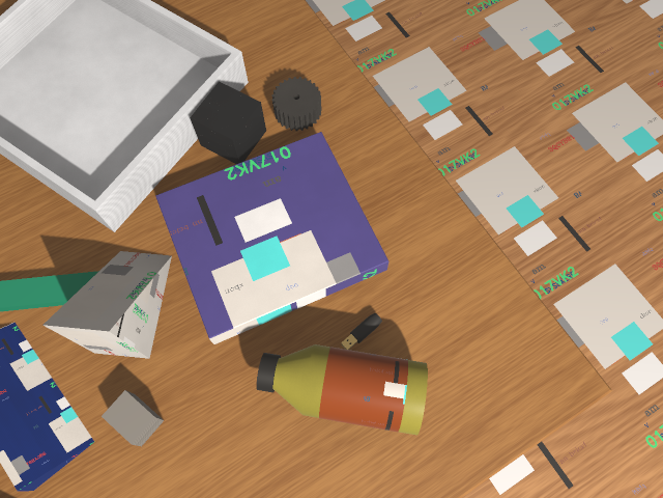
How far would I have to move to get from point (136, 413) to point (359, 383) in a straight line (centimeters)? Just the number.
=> 18.0
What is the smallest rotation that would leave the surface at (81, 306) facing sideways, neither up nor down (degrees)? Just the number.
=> 45
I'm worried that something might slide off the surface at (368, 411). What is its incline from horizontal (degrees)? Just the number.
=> 44
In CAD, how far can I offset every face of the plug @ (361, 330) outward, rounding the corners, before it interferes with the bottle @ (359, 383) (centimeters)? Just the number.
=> 1.0
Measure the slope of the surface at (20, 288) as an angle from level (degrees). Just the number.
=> 0
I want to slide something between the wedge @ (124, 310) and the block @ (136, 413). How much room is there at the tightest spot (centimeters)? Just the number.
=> 3.1
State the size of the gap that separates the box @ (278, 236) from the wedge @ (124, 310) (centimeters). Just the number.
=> 0.8
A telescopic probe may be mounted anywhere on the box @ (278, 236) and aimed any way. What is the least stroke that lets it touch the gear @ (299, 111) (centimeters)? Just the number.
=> 2.2
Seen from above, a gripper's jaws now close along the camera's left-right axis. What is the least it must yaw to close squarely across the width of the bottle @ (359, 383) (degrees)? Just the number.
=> 80
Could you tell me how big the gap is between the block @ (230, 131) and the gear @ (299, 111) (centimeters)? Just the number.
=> 1.5
